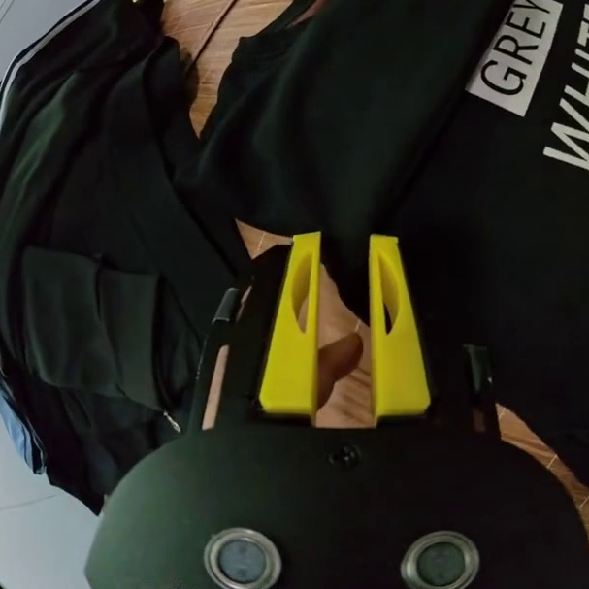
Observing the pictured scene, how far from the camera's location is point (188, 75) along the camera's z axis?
0.798 feet

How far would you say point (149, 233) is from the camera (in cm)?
20.7

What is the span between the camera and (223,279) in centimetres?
19.7

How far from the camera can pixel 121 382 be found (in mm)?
225

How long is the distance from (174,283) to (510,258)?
0.734ft

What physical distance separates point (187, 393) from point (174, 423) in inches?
2.07

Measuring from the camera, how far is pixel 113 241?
21.6 centimetres

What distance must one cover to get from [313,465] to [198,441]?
0.03 meters

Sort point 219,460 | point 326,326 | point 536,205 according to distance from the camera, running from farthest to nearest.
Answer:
point 326,326, point 536,205, point 219,460

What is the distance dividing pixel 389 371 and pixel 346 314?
0.341 feet

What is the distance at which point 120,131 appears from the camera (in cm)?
20.6

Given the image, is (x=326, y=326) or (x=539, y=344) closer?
(x=539, y=344)

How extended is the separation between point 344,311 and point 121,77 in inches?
12.95

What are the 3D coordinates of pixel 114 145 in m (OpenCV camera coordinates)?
(-0.179, -0.130, 0.208)

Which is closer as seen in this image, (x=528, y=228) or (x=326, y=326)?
(x=528, y=228)

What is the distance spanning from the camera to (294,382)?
0.234 feet

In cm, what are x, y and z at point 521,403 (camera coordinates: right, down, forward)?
(12.8, 7.2, 12.1)

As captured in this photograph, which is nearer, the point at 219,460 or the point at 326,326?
the point at 219,460

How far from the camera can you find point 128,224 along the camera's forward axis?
8.34 inches

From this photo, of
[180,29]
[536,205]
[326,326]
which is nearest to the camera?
[536,205]

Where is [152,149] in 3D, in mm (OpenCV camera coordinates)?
(-138, -126, 217)

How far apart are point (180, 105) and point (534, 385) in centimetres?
37.6

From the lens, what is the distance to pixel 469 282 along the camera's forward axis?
0.13 m
